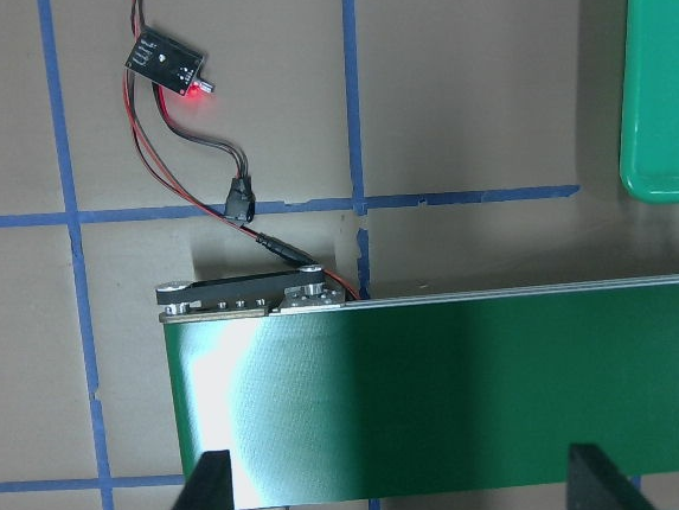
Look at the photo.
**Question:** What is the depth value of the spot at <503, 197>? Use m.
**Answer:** Roughly 0.460 metres from the viewpoint.

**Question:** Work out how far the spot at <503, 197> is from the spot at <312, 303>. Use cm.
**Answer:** My estimate is 18.6 centimetres.

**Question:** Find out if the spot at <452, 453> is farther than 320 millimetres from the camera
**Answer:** yes

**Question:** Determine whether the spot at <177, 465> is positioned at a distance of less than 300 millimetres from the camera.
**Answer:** no

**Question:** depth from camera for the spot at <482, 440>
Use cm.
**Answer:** Roughly 41.3 centimetres.

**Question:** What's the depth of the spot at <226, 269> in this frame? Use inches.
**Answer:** That's 18.5 inches.

